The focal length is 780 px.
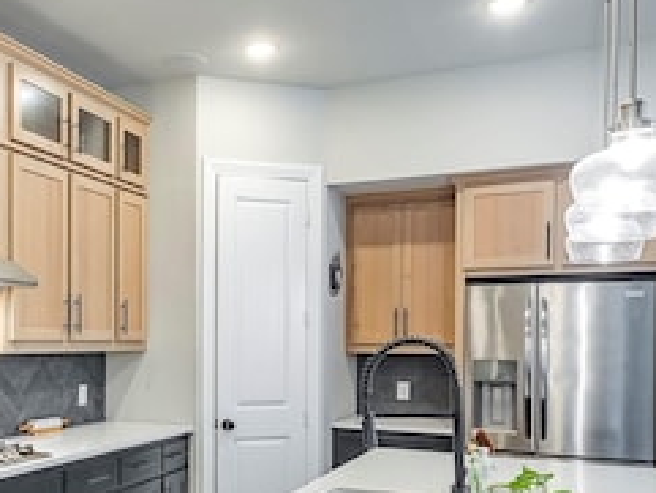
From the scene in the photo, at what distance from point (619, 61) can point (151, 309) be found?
274 cm

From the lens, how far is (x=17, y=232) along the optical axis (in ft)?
11.1

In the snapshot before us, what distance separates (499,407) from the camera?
456 centimetres

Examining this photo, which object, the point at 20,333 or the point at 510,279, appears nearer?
the point at 20,333

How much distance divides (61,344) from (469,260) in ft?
7.82

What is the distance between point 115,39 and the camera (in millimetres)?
4000

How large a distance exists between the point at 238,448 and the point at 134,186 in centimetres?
163

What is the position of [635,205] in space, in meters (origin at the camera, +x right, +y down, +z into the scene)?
(0.77, -0.09, 2.31)

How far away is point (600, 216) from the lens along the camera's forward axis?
2.69 m

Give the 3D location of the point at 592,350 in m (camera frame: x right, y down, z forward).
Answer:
(1.31, 0.57, 4.43)

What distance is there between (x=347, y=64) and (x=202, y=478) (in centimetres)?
246

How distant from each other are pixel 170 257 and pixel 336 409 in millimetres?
1481

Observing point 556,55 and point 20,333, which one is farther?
point 556,55

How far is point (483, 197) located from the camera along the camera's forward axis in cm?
482

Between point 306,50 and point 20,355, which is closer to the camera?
point 20,355

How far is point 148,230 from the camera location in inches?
180

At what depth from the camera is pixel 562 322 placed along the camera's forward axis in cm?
449

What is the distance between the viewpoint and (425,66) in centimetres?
480

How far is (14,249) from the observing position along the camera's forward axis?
336 centimetres

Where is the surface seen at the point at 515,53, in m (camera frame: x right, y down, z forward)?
(0.93, -0.99, 4.65)

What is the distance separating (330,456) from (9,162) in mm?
2647
